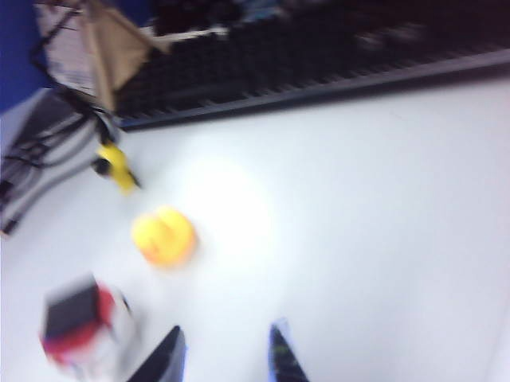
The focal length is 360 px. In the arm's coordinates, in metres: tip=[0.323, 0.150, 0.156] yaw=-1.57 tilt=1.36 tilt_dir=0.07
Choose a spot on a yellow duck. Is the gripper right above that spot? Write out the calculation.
Yellow duck: at (163, 236)
Spot straight below the gripper: below the picture
Offset right in the picture ≈ -0.105 m
Offset up in the picture ≈ 0.130 m
Picture right, in the arm's axes = (cos(yaw), sin(yaw)) = (cos(-1.57), sin(-1.57)) = (0.001, -1.000)
Picture up, in the arm's axes = (-sin(yaw), cos(yaw)) = (1.000, 0.001)
Move = offset right × picture right + offset up × picture up = -0.105 × (0.001, -1.000) + 0.130 × (1.000, 0.001) = (0.130, 0.105) m
Target = tip + move = (0.323, 0.150) + (0.130, 0.105) = (0.453, 0.255) m
Distance to move = √(0.130² + 0.105²) = 0.167 m
Lined up (within 0.02 m)? 0.167 ≥ 0.02, so no
